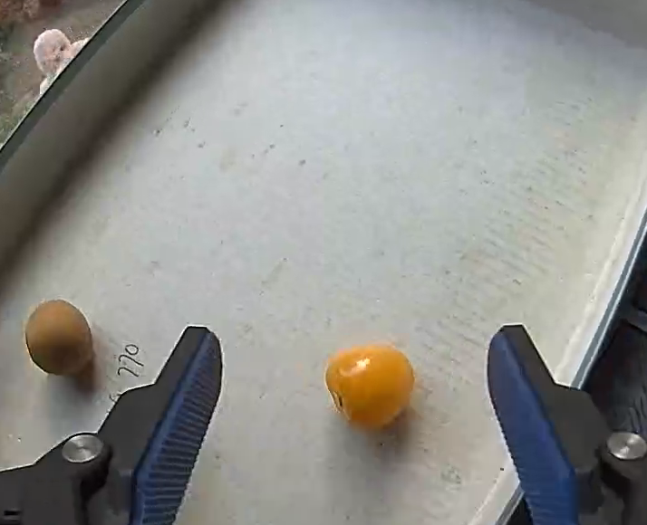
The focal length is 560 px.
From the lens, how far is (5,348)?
195 mm

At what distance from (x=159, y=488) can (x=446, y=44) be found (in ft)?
0.602

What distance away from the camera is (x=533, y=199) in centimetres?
17.2

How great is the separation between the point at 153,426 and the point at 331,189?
11.6 cm

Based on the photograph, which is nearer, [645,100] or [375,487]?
[375,487]

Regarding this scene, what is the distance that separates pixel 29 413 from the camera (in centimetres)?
18.3

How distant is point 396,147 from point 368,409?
91 millimetres

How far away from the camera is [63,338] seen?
169mm

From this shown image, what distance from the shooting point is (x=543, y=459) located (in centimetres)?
8.4

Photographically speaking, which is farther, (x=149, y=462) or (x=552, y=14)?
(x=552, y=14)

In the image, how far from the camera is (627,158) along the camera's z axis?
0.555ft

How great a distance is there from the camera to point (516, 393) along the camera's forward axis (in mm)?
100

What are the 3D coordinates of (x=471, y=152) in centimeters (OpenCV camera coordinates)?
(5.0, -3.7, 18.2)

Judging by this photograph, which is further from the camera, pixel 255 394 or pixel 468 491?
pixel 255 394

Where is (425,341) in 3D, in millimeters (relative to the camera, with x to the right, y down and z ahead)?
(30, 24, 164)

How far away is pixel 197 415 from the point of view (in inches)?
4.24

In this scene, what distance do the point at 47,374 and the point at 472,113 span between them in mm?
181
